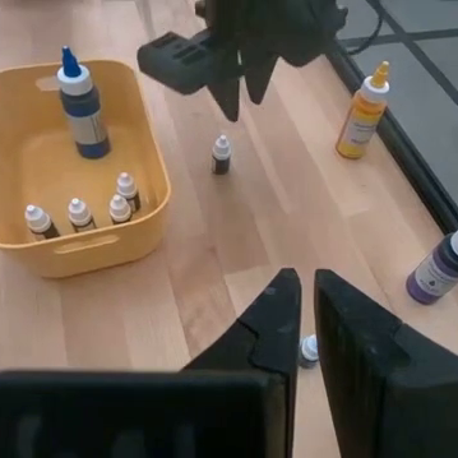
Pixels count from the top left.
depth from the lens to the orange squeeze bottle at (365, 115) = 17 inches
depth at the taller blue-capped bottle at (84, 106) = 15 inches
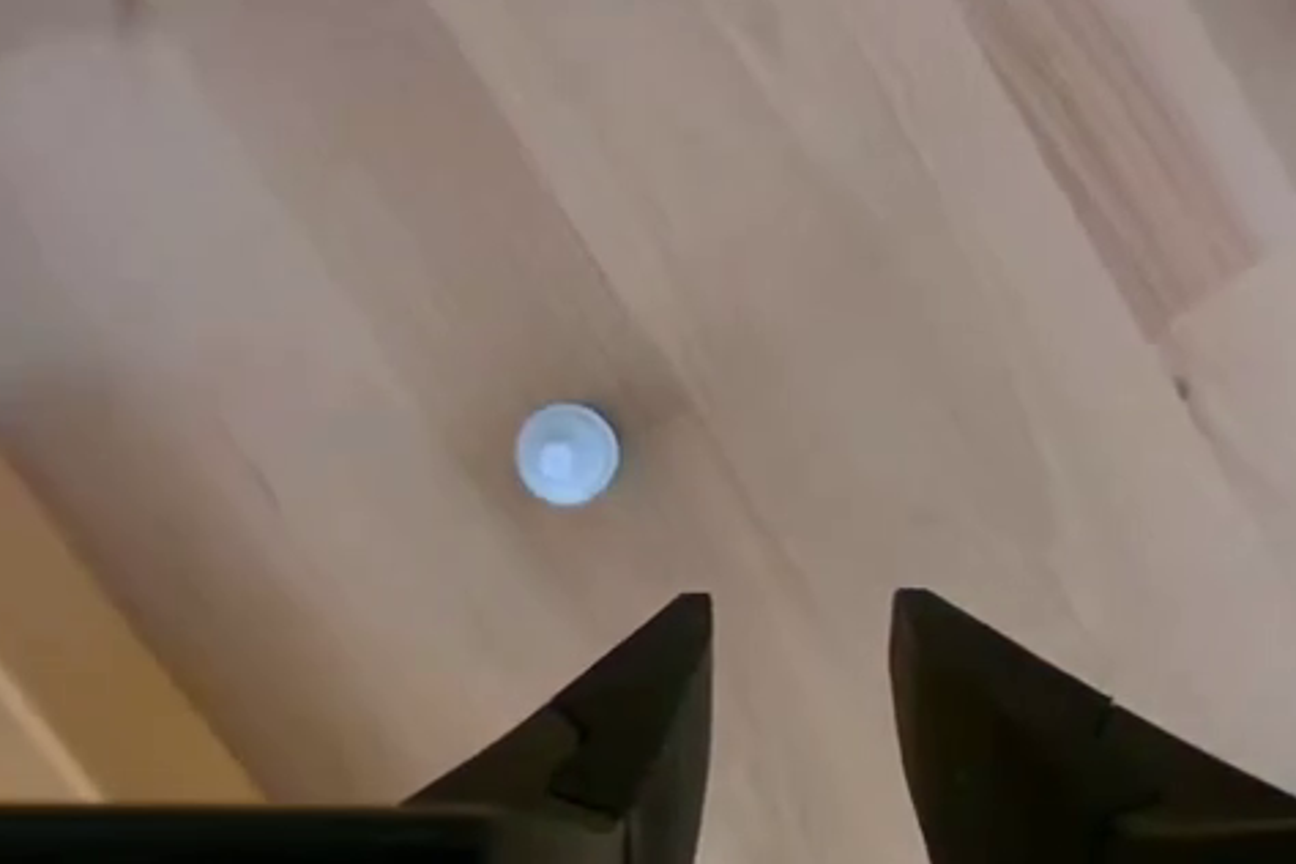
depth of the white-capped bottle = 6 inches
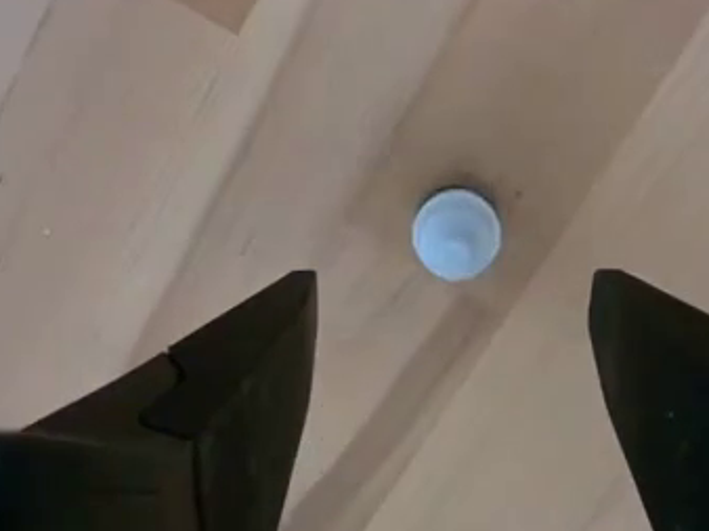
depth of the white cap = 6 inches
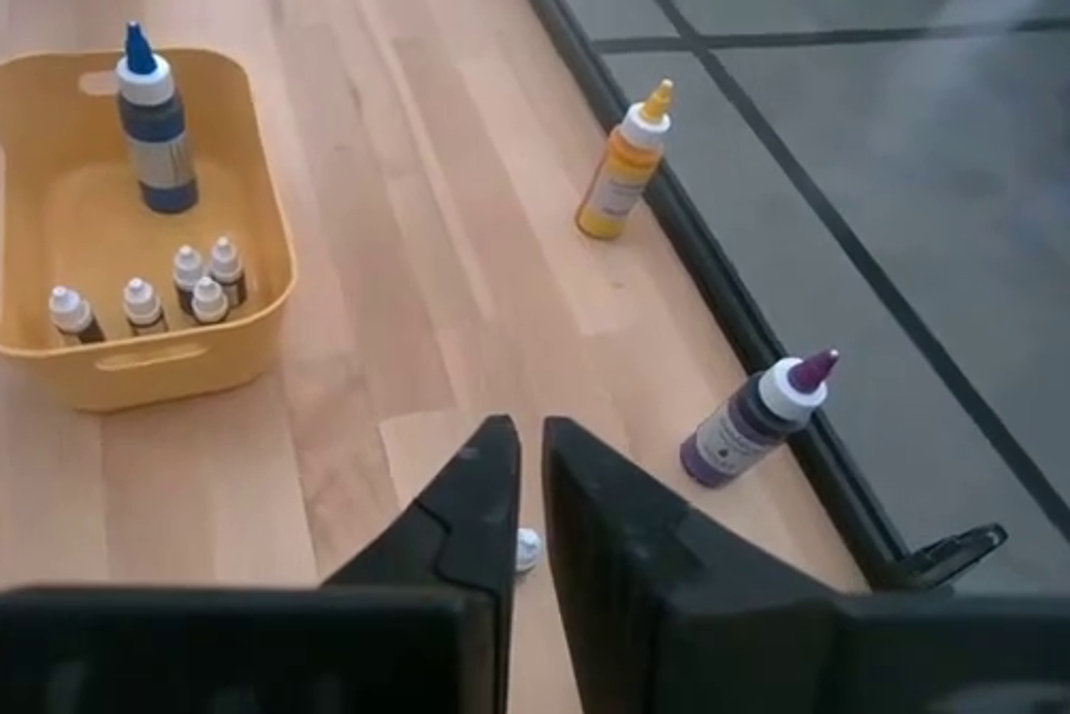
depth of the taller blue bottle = 15 inches
